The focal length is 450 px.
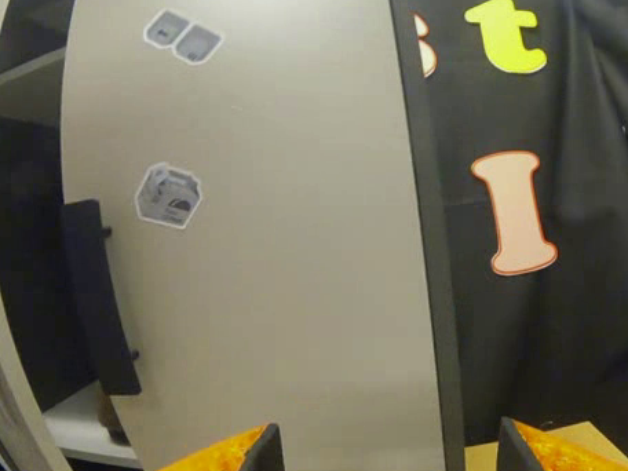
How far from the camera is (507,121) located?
922 mm

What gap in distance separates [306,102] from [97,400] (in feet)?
1.683

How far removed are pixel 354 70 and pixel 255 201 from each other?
11.8 cm

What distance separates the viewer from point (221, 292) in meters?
0.285

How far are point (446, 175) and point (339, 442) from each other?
0.727 meters

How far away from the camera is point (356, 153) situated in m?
0.278

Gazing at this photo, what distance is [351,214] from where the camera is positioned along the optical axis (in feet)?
0.921

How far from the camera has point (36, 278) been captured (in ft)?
1.704

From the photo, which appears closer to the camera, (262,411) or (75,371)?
(262,411)

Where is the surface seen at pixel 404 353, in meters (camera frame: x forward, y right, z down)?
(0.286, 0.060, 0.092)

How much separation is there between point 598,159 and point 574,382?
629 mm

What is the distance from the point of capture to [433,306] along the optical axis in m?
0.283

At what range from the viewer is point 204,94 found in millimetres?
276

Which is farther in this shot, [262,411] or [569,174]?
[569,174]

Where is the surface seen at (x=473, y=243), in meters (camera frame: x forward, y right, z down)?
(0.884, 0.334, 0.017)

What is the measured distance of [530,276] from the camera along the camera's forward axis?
2.904 feet

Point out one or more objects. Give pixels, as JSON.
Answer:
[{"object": "black vertical bar handle", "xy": [99, 295]}]

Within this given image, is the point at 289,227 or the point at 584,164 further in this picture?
the point at 584,164
